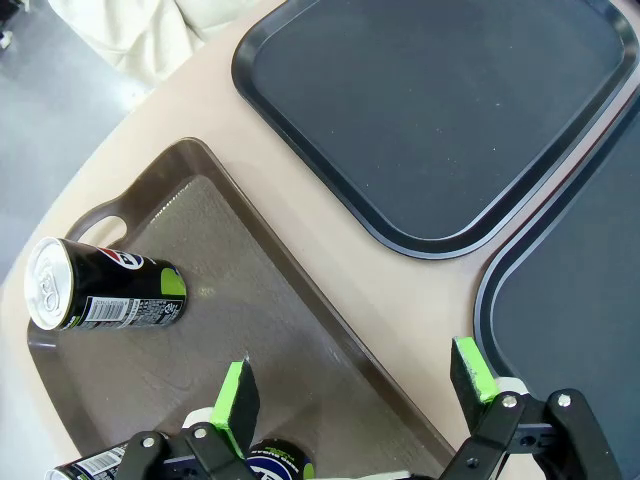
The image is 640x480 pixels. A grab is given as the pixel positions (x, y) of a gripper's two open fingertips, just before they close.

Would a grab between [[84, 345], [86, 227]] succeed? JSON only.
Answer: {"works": true}

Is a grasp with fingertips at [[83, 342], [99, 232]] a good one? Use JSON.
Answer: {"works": true}

